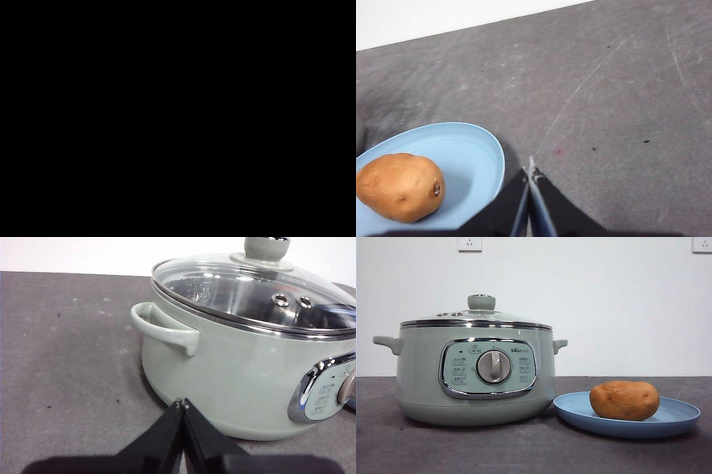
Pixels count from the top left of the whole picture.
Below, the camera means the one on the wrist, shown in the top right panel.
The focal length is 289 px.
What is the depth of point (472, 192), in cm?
28.5
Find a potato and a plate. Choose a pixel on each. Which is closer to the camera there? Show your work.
Potato: at (399, 185), depth ≈ 23.9 cm
Plate: at (470, 152), depth ≈ 33.1 cm
Compare the depths: 23.9 < 33.1
Answer: potato
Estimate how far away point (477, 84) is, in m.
0.48
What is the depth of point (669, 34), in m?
0.47
